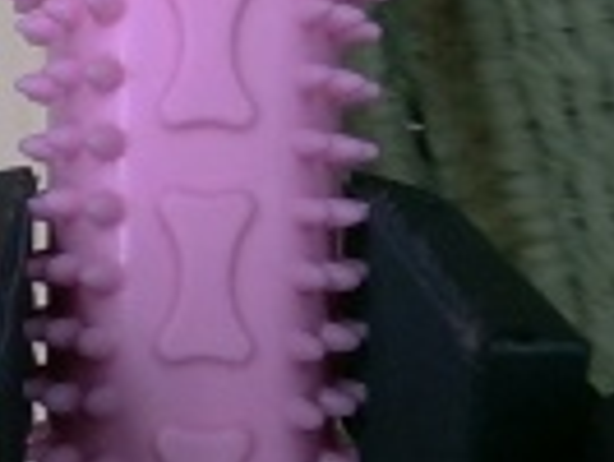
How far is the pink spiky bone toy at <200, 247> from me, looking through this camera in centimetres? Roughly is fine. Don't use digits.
eight centimetres
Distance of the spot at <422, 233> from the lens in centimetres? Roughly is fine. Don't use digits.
eight centimetres
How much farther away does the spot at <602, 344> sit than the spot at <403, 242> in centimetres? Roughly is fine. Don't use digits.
eighteen centimetres
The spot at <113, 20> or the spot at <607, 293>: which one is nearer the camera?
the spot at <113, 20>
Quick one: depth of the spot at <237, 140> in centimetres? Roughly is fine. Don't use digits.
eight centimetres
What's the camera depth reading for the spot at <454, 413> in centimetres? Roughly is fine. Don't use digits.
seven centimetres
